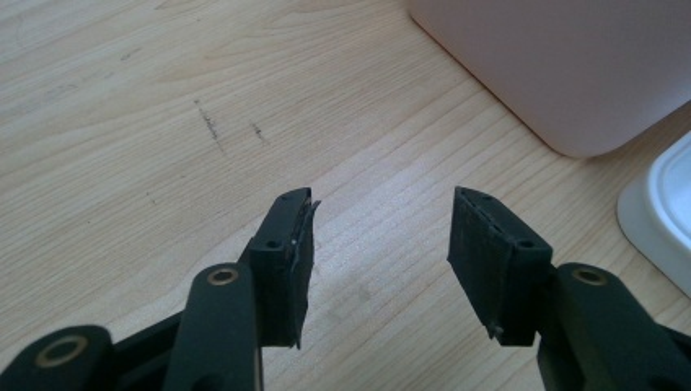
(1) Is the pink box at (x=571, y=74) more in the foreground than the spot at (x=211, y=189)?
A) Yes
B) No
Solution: A)
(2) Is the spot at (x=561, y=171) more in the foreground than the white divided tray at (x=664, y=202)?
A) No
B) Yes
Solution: A)
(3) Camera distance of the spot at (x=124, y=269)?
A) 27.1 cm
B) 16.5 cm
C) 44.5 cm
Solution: B)
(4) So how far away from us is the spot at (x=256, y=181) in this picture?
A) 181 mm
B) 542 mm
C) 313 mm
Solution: A)
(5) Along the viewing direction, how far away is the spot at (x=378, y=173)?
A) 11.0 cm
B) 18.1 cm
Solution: B)
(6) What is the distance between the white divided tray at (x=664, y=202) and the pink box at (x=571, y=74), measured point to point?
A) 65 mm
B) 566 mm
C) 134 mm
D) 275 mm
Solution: A)
